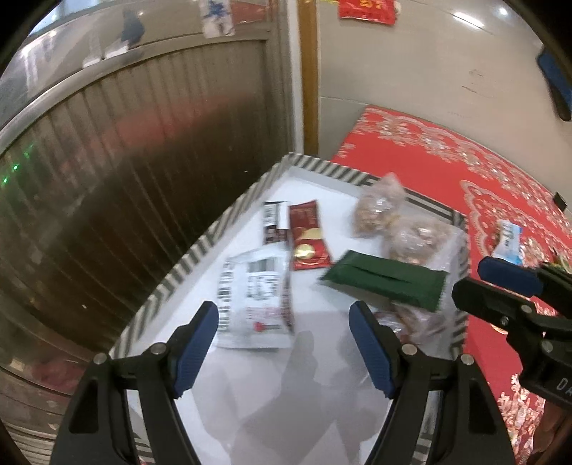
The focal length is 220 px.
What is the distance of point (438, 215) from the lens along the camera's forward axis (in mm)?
198

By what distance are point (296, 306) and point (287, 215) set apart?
0.315 feet

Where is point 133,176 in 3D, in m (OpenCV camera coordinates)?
(-0.190, -0.089, 0.223)

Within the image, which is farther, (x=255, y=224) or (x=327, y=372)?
(x=255, y=224)

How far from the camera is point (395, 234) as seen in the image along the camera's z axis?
0.174 metres

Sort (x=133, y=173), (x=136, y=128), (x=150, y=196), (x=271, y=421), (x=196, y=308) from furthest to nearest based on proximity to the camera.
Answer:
(x=150, y=196) → (x=133, y=173) → (x=136, y=128) → (x=196, y=308) → (x=271, y=421)

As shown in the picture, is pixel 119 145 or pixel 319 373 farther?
pixel 119 145

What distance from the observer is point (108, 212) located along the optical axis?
0.204 metres

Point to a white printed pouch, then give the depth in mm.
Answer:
(256, 297), 154 mm

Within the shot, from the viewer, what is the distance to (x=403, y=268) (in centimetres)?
15.2

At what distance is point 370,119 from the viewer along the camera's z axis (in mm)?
429

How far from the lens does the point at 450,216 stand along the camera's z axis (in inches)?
7.45

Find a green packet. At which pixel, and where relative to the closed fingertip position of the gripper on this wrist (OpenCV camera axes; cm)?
(384, 283), offset (7.6, -0.8, 1.7)

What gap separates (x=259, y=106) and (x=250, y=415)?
52.5 centimetres

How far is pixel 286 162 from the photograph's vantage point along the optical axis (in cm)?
25.1

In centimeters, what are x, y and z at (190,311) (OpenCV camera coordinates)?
(-8.0, 5.7, 17.4)

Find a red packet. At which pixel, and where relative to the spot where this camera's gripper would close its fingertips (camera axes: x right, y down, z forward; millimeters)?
(307, 234), offset (24, -45, 72)

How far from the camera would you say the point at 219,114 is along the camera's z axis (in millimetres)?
324

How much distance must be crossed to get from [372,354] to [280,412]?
3.66 inches

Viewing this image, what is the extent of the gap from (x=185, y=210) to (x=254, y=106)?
271 mm
